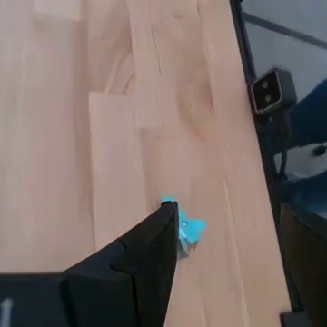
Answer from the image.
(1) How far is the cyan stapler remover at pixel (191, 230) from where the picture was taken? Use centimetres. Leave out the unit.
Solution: 25.3
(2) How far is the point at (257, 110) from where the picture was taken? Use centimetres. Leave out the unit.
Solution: 34.9
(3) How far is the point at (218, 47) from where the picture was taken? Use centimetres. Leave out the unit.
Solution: 37.3
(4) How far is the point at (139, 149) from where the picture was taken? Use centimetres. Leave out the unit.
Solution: 28.9
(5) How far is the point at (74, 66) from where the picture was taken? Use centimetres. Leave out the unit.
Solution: 29.1
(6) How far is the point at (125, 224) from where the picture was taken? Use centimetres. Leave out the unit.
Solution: 26.2
